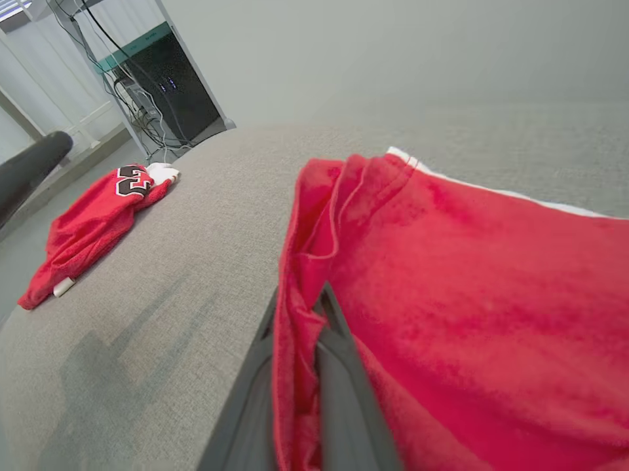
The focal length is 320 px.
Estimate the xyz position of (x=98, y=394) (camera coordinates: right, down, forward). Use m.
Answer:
(-0.160, 0.117, 0.220)

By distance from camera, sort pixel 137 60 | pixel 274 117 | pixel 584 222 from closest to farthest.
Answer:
pixel 584 222
pixel 274 117
pixel 137 60

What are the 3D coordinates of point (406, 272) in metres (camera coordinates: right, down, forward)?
(0.038, 0.015, 0.134)

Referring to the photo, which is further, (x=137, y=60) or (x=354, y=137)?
(x=137, y=60)

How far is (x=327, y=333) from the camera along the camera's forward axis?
0.078 metres

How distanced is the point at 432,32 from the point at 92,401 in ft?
2.158

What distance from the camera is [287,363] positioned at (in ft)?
0.236

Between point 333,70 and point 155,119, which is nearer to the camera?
point 333,70

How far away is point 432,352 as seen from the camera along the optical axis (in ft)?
0.369

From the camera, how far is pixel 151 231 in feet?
1.181

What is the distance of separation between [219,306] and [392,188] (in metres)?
0.146

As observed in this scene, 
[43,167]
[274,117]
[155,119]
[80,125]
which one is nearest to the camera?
[43,167]

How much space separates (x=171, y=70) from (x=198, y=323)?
66.25 inches

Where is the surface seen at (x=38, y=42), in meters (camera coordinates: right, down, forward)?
(-1.626, -1.142, 1.847)

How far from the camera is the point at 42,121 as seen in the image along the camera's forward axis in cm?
192.3

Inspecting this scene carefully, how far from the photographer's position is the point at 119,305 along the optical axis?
11.04 inches

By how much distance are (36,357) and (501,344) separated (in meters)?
0.393

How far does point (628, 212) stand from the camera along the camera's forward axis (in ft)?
0.556

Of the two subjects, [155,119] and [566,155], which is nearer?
[566,155]

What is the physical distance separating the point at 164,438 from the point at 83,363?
0.131 m

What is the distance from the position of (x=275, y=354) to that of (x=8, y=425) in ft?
1.138

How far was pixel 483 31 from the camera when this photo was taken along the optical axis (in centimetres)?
50.7

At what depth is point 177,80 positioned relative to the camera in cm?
160.2
